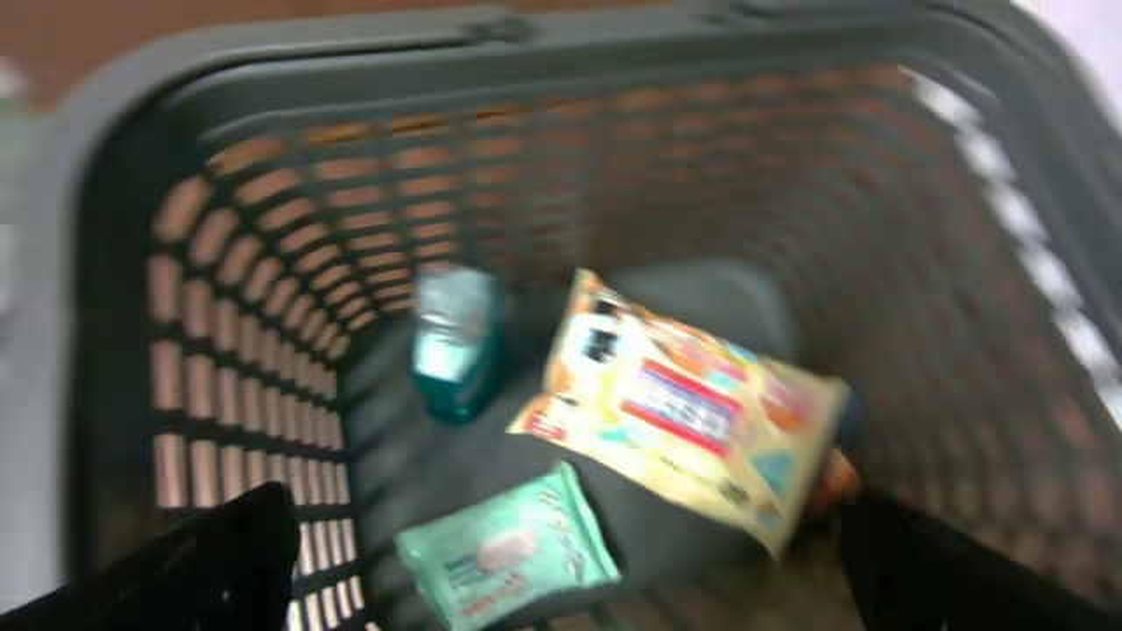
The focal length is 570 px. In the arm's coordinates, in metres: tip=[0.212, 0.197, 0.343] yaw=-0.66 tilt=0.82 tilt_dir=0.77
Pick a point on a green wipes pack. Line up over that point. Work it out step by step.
Green wipes pack: pixel (500, 553)
Spot straight below the gripper: (490, 525)
Offset right in the picture ≈ 0.007 m
Offset up in the picture ≈ -0.017 m
Picture right, in the arm's axes = (cos(yaw), sin(yaw)) = (cos(-0.66), sin(-0.66)) = (0.790, -0.613)
Picture up, in the arm's axes = (-sin(yaw), cos(yaw)) = (0.613, 0.790)
Move = offset right × picture right + offset up × picture up = 0.007 × (0.790, -0.613) + (-0.017) × (0.613, 0.790) = (-0.005, -0.018) m
Target = tip + move = (0.212, 0.197) + (-0.005, -0.018) = (0.207, 0.179) m
Length of the move = √((-0.005)² + (-0.018)²) = 0.019 m
Lined up to begin with (within 0.02 m)? 0.019 < 0.02, so yes
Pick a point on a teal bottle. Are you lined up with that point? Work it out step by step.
Teal bottle: pixel (460, 342)
Spot straight below the gripper: (490, 525)
Offset right in the picture ≈ -0.025 m
Offset up in the picture ≈ 0.087 m
Picture right, in the arm's axes = (cos(yaw), sin(yaw)) = (cos(-0.66), sin(-0.66)) = (0.790, -0.613)
Picture up, in the arm's axes = (-sin(yaw), cos(yaw)) = (0.613, 0.790)
Move = offset right × picture right + offset up × picture up = -0.025 × (0.790, -0.613) + 0.087 × (0.613, 0.790) = (0.034, 0.084) m
Target = tip + move = (0.212, 0.197) + (0.034, 0.084) = (0.246, 0.281) m
Length of the move = √(0.034² + 0.084²) = 0.091 m
Lined up (within 0.02 m)? 0.091 ≥ 0.02, so no
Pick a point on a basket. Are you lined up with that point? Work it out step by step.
Basket: pixel (193, 263)
Spot straight below the gripper: (490, 525)
Offset right in the picture ≈ -0.138 m
Offset up in the picture ≈ 0.102 m
Picture right, in the arm's axes = (cos(yaw), sin(yaw)) = (cos(-0.66), sin(-0.66)) = (0.790, -0.613)
Picture up, in the arm's axes = (-sin(yaw), cos(yaw)) = (0.613, 0.790)
Move = offset right × picture right + offset up × picture up = -0.138 × (0.790, -0.613) + 0.102 × (0.613, 0.790) = (-0.046, 0.165) m
Target = tip + move = (0.212, 0.197) + (-0.046, 0.165) = (0.166, 0.362) m
Length of the move = √((-0.046)² + 0.165²) = 0.171 m
Lined up (within 0.02 m)? 0.171 ≥ 0.02, so no
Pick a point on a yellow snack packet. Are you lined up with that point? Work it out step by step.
Yellow snack packet: pixel (682, 421)
Spot straight below the gripper: (490, 525)
Offset right in the picture ≈ 0.128 m
Offset up in the picture ≈ 0.070 m
Picture right, in the arm's axes = (cos(yaw), sin(yaw)) = (cos(-0.66), sin(-0.66)) = (0.790, -0.613)
Picture up, in the arm's axes = (-sin(yaw), cos(yaw)) = (0.613, 0.790)
Move = offset right × picture right + offset up × picture up = 0.128 × (0.790, -0.613) + 0.070 × (0.613, 0.790) = (0.144, -0.023) m
Target = tip + move = (0.212, 0.197) + (0.144, -0.023) = (0.356, 0.174) m
Length of the move = √(0.144² + (-0.023)²) = 0.146 m
Lined up (within 0.02 m)? 0.146 ≥ 0.02, so no
